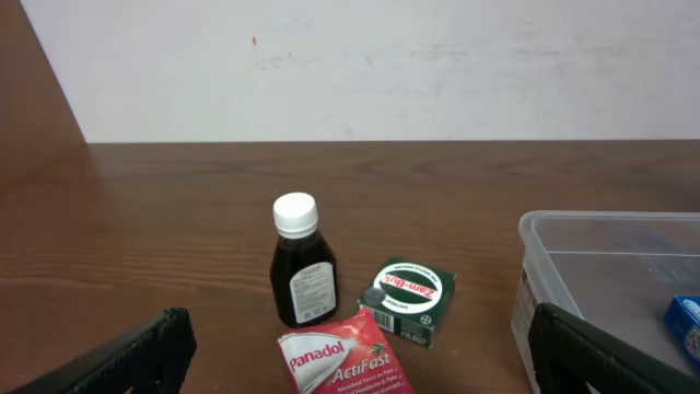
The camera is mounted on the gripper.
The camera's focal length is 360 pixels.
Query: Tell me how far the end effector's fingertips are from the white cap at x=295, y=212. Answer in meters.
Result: I estimate 0.155 m.
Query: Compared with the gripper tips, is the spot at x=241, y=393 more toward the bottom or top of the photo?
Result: The spot at x=241, y=393 is nearer the bottom of the photo than the gripper tips.
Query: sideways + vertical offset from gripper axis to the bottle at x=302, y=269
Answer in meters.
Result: Go 0.037 m left and 0.088 m down.
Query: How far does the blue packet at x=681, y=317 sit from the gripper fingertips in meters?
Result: I estimate 0.294 m.
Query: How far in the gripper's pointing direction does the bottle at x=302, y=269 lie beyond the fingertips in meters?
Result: I'd say 0.137 m.
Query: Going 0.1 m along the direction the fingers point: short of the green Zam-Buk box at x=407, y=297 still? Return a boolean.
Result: True
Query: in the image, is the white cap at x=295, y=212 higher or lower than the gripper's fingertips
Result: The white cap at x=295, y=212 is higher in the image.
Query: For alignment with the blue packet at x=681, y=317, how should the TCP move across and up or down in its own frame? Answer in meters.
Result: Shift 0.239 m right and 0.119 m down.
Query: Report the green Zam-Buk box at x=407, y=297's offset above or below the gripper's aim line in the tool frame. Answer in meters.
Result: It's 0.123 m down in the gripper's frame.
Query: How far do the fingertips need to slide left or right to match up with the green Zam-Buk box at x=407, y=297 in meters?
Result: My estimate is 0.043 m right.
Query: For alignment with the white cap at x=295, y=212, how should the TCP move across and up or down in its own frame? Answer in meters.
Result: Move 0.039 m left and 0.044 m down.
